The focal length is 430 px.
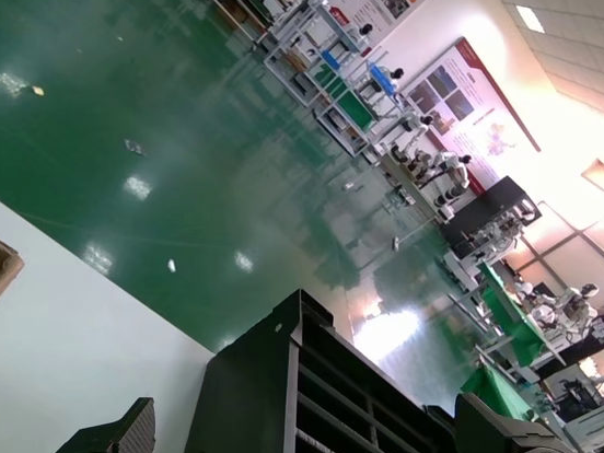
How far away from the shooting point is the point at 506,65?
754.6cm

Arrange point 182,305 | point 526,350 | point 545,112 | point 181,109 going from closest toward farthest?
point 182,305, point 181,109, point 526,350, point 545,112

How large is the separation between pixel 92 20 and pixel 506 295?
17.380ft

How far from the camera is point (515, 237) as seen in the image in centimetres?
658.6

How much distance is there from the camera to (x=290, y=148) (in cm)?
447.4

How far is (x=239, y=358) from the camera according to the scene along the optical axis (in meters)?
0.474

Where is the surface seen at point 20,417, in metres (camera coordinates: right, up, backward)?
(-0.229, -0.155, -0.339)

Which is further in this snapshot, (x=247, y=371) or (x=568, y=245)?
(x=568, y=245)

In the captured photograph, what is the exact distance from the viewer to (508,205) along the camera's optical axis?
7563mm

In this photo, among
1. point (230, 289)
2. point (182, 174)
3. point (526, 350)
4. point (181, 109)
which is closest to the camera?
point (230, 289)

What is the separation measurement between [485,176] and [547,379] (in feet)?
12.073

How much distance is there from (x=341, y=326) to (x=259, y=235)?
758mm

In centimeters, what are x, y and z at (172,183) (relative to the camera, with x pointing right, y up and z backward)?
(-67.0, 22.3, -220.2)

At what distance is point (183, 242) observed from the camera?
1924 millimetres

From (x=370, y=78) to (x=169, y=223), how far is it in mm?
5603

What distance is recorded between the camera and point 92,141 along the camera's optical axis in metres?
1.887

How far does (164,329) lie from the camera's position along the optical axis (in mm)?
521

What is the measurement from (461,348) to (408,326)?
1.273m

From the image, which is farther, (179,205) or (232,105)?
(232,105)

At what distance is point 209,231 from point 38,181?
0.853 meters

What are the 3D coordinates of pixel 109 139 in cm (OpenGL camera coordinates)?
(-91.1, 41.3, -200.6)

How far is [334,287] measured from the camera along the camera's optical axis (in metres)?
2.983

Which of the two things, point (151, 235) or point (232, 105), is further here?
point (232, 105)
